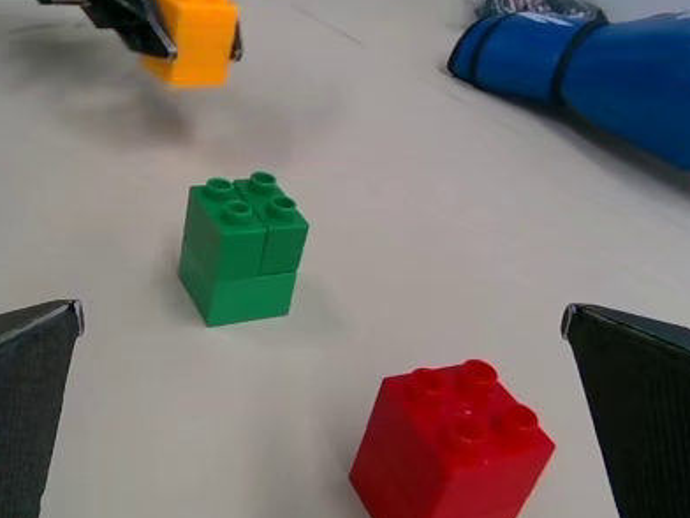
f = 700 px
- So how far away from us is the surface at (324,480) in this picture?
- 19.0 cm
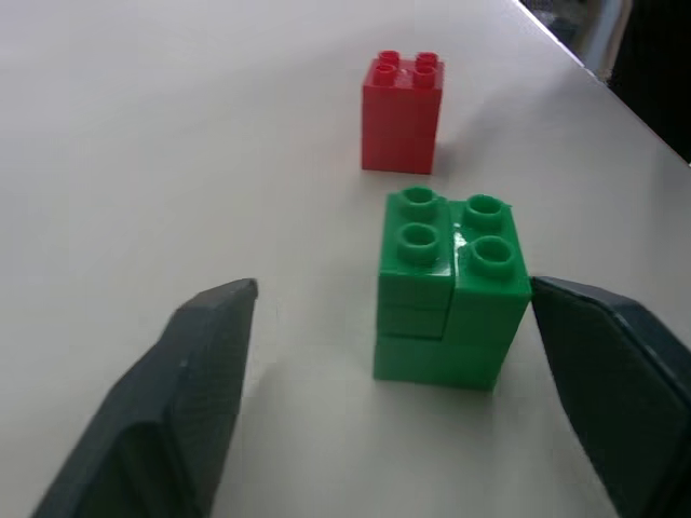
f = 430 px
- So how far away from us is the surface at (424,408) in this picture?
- 10.6 cm
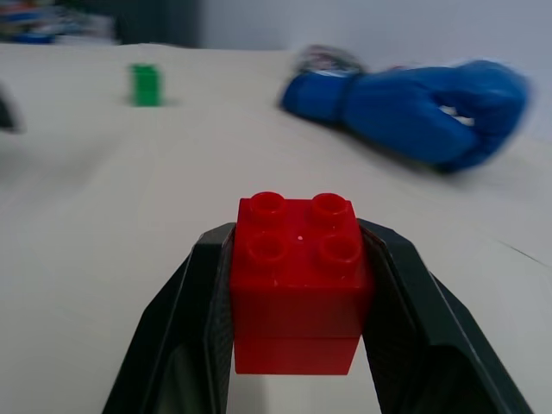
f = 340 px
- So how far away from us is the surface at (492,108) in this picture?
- 30.3 cm
